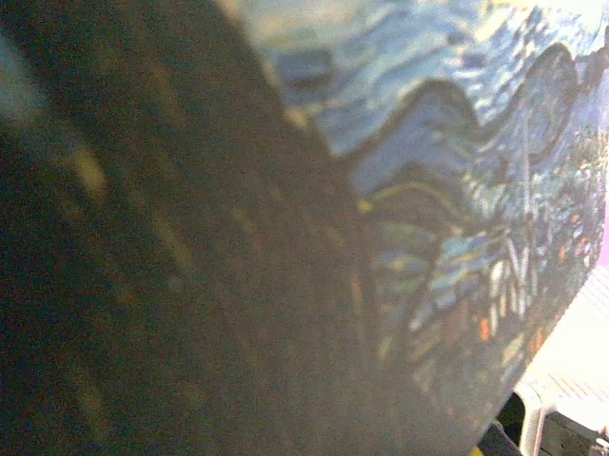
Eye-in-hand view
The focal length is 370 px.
In camera coordinates, the spot at <552, 423> has a depth of 0.143 m.
In camera coordinates, the spot at <596, 310> has a depth of 0.496 m.
In camera coordinates, the spot at <514, 409> has a depth of 0.148 m.
The vector from the spot at <552, 423> to the spot at <514, 409> has a length of 0.013 m.
